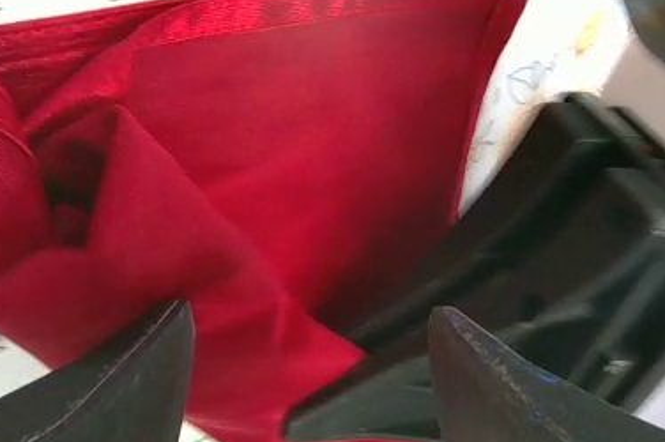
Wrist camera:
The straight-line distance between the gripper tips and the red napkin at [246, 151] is 0.05 m.
